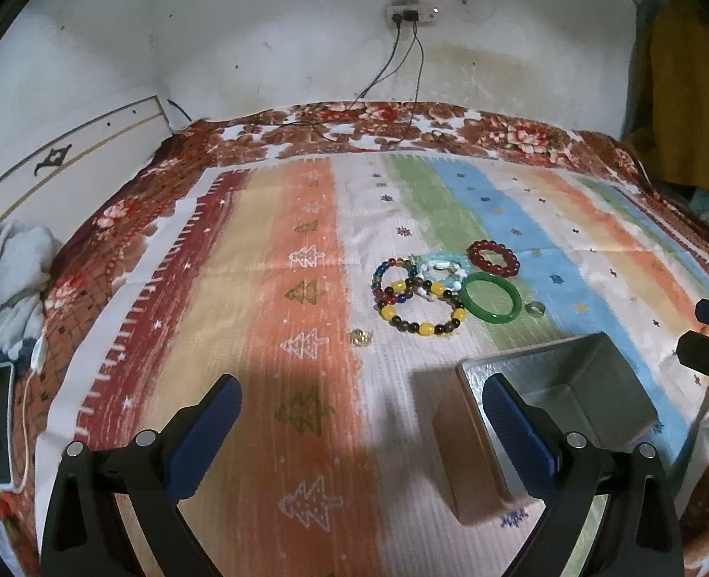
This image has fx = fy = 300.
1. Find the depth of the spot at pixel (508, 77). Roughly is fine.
approximately 83 centimetres
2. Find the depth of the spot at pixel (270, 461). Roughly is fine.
approximately 17 centimetres
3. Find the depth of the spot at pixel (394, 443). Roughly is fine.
approximately 19 centimetres
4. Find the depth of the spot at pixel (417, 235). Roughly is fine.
approximately 40 centimetres
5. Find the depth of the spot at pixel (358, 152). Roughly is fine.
approximately 68 centimetres
